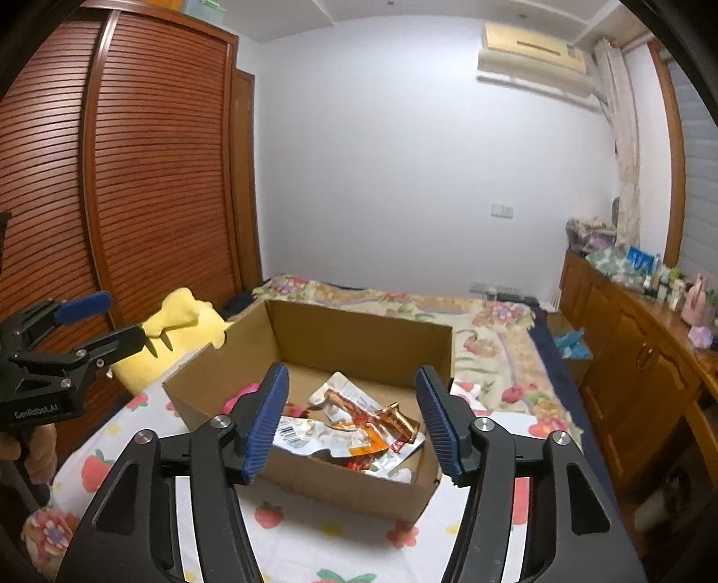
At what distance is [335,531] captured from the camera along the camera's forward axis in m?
0.214

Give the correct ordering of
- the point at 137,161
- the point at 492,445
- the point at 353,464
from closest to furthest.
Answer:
1. the point at 492,445
2. the point at 353,464
3. the point at 137,161

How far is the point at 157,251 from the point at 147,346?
1.347ft

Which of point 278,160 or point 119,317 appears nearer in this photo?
point 119,317

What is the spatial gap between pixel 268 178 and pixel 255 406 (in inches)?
91.40

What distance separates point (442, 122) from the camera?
154.1cm

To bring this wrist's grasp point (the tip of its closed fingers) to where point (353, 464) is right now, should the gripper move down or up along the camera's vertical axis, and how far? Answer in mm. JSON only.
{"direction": "down", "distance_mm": 142}

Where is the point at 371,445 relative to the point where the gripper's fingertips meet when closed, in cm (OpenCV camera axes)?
(2.1, 13.1, 15.1)

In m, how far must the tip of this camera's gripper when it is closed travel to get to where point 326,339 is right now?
0.308

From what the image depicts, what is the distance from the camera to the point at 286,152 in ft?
6.344

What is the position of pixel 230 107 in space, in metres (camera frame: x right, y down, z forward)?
(-0.559, -0.872, 0.963)

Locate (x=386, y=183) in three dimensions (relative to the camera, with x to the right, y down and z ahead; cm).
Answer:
(24.5, -80.9, 184.7)

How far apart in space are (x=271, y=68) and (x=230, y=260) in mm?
1765

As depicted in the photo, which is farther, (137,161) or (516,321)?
(516,321)

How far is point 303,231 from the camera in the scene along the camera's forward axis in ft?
7.170

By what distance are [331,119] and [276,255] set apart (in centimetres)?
124.4

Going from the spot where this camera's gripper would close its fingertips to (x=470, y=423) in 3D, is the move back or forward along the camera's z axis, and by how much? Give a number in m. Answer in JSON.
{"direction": "back", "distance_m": 0.052}

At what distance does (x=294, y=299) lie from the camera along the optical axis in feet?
4.305

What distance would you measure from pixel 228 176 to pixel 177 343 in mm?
813

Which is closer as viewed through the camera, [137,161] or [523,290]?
[137,161]

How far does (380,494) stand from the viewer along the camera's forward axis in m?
0.189

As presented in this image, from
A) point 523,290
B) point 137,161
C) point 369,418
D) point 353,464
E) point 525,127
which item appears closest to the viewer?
point 353,464

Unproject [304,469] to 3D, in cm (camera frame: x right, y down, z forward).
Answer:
(-4.1, 14.9, 20.4)

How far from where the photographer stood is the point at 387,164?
5.846 ft

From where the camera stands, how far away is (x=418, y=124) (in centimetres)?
159.7

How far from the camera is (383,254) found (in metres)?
2.081

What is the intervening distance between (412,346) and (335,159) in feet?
6.060
